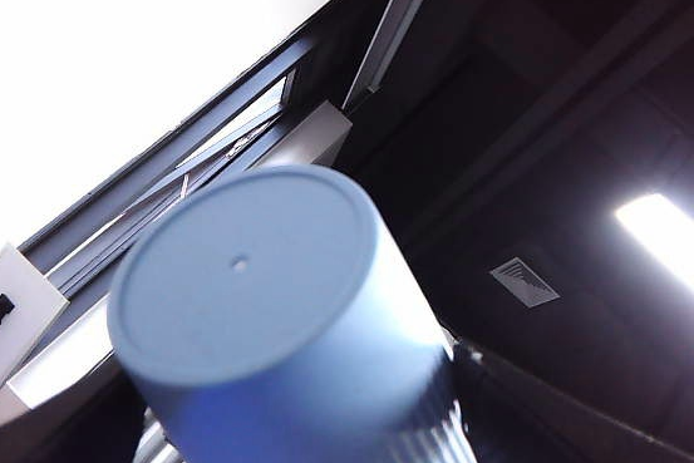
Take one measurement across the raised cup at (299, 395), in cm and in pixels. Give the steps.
Physical span ≈ 5.9 cm
Endpoints: (185, 459), (437, 320)
Span in the image = √((437 − 185)² + (459 − 320)²) = 288 px
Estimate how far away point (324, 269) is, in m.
0.103
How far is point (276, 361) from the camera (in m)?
0.093
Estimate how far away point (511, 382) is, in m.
0.107
